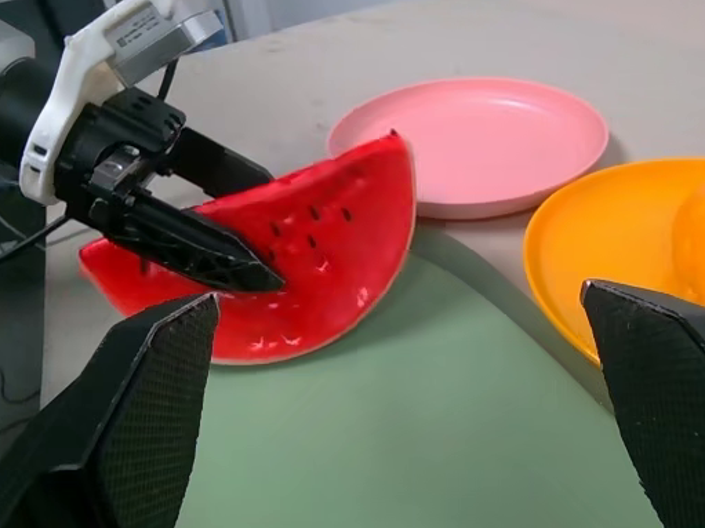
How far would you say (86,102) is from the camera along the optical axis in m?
0.228

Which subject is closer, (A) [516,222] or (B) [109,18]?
(B) [109,18]

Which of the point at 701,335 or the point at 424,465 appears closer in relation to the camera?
the point at 701,335

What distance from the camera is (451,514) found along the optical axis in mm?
190

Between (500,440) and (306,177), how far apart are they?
13.0 cm

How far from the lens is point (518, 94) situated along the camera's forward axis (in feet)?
1.421

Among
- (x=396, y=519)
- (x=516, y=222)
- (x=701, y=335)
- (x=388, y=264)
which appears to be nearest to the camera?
(x=701, y=335)

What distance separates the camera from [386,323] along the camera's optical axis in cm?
26.9

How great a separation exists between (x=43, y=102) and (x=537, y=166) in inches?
11.08

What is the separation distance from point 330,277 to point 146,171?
0.092 meters

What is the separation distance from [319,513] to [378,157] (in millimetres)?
141

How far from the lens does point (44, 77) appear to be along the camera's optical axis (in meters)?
0.250

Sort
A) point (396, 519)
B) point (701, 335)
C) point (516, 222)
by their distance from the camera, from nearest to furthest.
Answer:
point (701, 335), point (396, 519), point (516, 222)

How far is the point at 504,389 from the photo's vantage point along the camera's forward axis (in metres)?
0.228

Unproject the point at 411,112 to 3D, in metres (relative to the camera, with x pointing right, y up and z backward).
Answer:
(0.049, 0.125, -0.450)

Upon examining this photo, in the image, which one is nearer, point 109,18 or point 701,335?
point 701,335

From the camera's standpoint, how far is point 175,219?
22.1 cm

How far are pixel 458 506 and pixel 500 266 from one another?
132 mm

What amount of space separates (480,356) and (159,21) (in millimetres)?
193

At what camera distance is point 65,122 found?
22.0 cm

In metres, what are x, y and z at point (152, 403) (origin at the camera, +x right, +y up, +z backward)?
(-0.026, -0.018, -0.070)

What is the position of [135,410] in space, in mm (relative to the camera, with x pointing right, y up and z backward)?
(-26, -18, -65)

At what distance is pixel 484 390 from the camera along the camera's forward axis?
229mm
